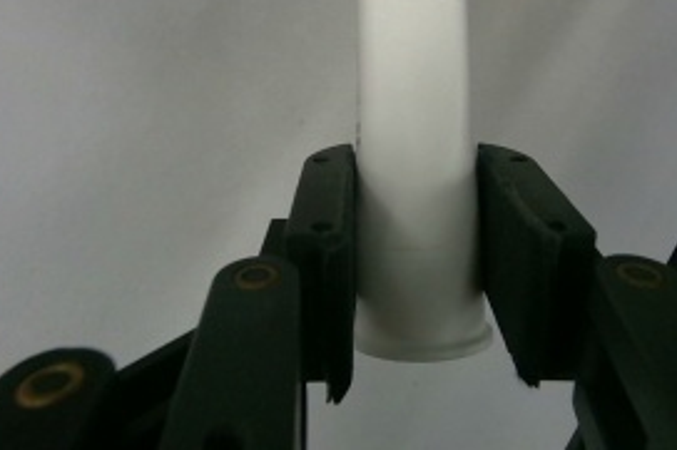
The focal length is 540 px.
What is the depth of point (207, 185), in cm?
17.9
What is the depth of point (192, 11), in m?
0.181
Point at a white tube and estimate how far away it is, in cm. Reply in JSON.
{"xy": [419, 319], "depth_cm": 7.7}
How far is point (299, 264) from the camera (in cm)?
6.4
